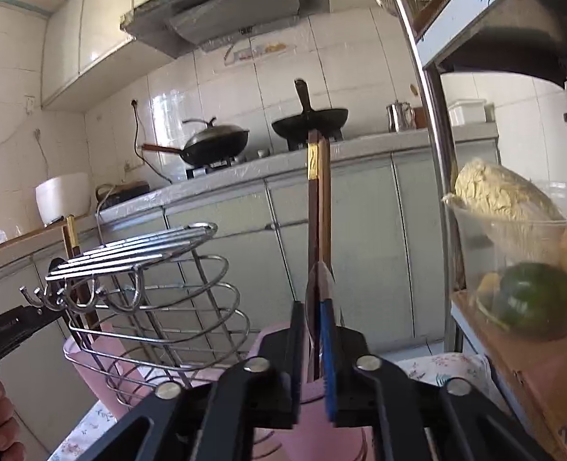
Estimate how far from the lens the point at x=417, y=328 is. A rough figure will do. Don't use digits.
Nine hundred seventeen millimetres
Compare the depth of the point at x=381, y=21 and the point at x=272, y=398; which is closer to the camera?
The point at x=272, y=398
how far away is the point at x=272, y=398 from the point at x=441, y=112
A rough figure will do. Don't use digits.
Four hundred ten millimetres
